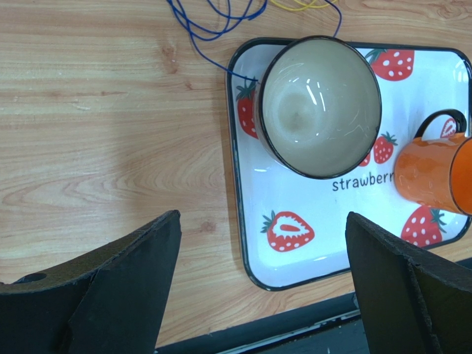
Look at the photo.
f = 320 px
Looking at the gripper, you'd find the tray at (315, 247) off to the right in this shot.
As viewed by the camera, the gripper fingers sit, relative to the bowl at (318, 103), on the left.
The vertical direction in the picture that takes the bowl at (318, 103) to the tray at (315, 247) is down.
